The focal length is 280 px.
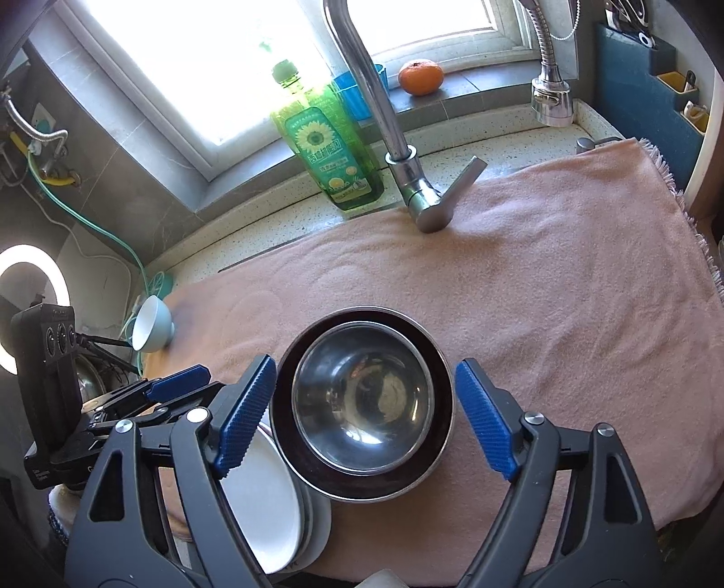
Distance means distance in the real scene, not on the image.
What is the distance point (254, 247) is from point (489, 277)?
411 mm

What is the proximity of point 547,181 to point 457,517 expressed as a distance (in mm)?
361

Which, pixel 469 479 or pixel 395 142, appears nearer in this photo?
pixel 469 479

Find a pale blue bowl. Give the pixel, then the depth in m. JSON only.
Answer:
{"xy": [152, 329], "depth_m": 0.368}

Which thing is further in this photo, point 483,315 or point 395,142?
point 395,142

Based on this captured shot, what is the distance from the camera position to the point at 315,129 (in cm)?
29.9

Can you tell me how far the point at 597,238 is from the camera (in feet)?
0.693

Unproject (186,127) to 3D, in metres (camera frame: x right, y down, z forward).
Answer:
(-0.379, -0.339, 0.439)

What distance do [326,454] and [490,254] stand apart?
234 millimetres

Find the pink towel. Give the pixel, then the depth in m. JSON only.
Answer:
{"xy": [566, 289], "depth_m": 0.211}

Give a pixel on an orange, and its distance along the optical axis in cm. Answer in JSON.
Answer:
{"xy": [421, 77], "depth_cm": 33.4}

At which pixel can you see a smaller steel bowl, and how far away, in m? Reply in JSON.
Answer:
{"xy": [362, 403], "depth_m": 0.212}

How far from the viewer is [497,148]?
370 mm

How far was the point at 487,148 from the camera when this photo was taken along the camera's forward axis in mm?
378

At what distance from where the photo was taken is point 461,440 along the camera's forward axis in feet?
0.647

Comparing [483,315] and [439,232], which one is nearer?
[483,315]

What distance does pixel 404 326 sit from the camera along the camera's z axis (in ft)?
0.623

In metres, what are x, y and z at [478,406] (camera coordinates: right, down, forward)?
(0.043, 0.045, 0.091)

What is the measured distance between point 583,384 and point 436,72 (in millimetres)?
447

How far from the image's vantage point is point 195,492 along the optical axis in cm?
4.4

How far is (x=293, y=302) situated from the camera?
0.336m

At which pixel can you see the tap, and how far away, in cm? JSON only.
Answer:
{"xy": [407, 171], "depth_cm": 29.1}

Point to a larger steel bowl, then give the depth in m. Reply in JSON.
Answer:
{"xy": [435, 434], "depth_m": 0.151}
